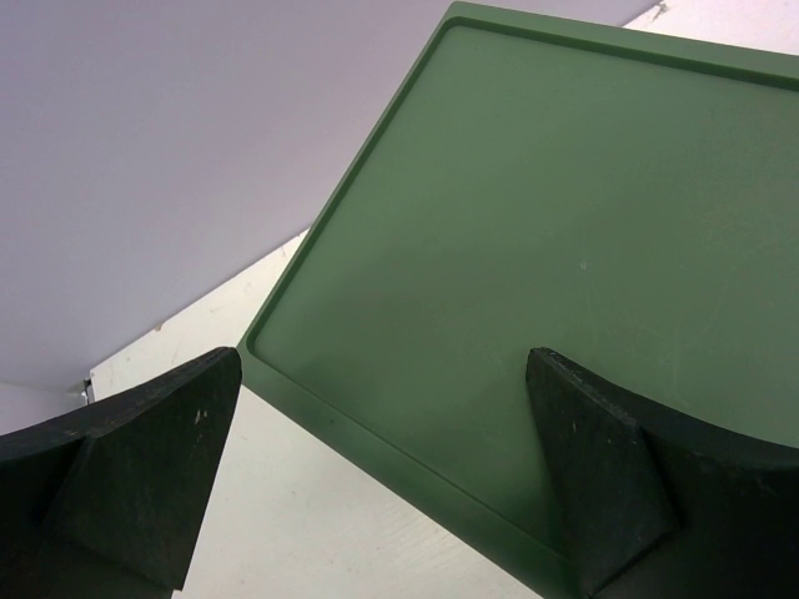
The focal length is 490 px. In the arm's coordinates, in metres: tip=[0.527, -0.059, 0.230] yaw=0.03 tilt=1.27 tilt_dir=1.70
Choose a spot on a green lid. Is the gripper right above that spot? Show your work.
Green lid: at (572, 187)
Spot straight below the gripper: (402, 372)
Offset right in the picture ≈ 0.063 m
Offset up in the picture ≈ 0.060 m
Picture right, in the arm's axes = (cos(yaw), sin(yaw)) = (cos(0.03), sin(0.03)) = (1.000, 0.030)
Picture up, in the arm's axes = (-sin(yaw), cos(yaw)) = (-0.030, 1.000)
Move = offset right × picture right + offset up × picture up = 0.063 × (1.000, 0.030) + 0.060 × (-0.030, 1.000) = (0.061, 0.062) m
Goal = tip + move = (0.527, -0.059) + (0.061, 0.062) = (0.588, 0.003) m
Length of the move = √(0.061² + 0.062²) = 0.087 m
Lined up (within 0.02 m)? 0.087 ≥ 0.02, so no
